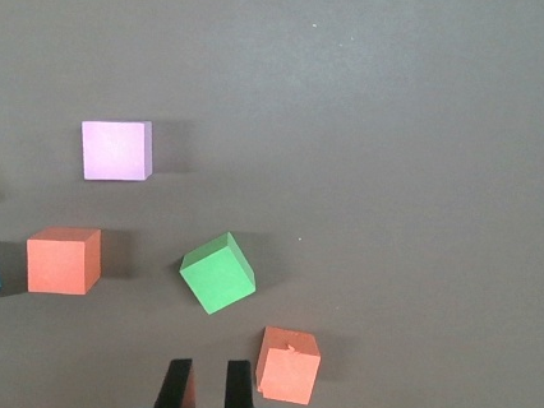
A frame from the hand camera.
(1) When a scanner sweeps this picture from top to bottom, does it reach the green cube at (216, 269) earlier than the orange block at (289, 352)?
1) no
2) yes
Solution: 2) yes
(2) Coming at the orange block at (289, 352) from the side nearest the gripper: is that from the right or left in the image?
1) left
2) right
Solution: 1) left
